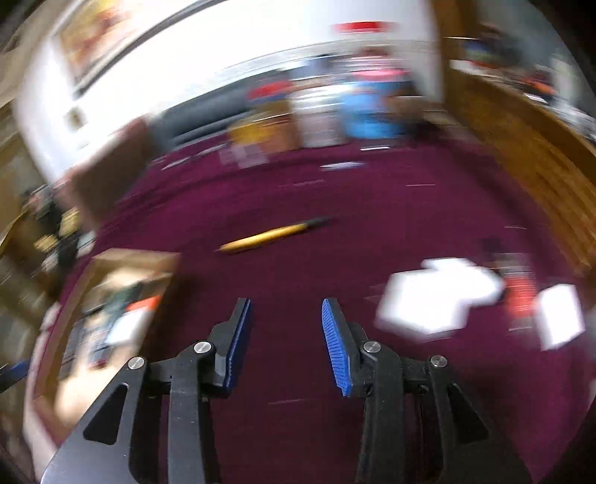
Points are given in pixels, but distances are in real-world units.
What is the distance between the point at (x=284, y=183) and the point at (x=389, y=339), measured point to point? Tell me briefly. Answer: Close to 260 millimeters.
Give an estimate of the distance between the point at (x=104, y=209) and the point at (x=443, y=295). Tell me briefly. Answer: They're about 1585 millimeters apart.
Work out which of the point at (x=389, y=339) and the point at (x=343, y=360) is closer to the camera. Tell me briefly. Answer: Pretty sure it's the point at (x=343, y=360).
